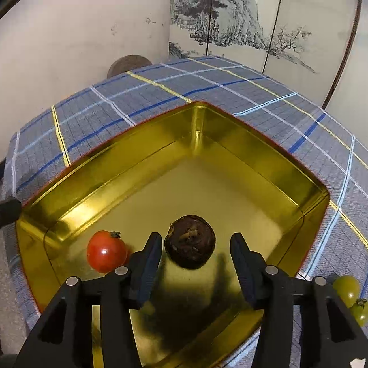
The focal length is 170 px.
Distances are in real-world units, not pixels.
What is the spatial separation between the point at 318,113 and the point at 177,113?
0.384 metres

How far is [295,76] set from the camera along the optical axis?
623 millimetres

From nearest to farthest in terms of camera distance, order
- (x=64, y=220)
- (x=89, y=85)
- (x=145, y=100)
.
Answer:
(x=64, y=220) → (x=145, y=100) → (x=89, y=85)

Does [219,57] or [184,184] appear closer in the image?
[184,184]

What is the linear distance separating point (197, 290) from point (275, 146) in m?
0.146

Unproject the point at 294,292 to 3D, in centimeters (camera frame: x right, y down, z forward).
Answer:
(5.1, 5.0, 5.7)

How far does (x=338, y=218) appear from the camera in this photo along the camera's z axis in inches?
5.94

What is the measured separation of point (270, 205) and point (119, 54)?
5.422ft

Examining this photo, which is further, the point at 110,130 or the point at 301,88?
the point at 301,88

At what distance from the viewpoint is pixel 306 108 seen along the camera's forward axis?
31.7 centimetres

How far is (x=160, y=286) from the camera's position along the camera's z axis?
0.121 meters

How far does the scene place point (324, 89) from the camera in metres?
0.493

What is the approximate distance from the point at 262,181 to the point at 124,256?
0.156 m

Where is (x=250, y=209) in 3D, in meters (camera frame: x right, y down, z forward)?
(0.065, 0.025, 0.161)

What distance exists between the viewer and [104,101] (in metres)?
0.290

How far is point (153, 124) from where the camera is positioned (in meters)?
0.167

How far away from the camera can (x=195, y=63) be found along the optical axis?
0.441 meters
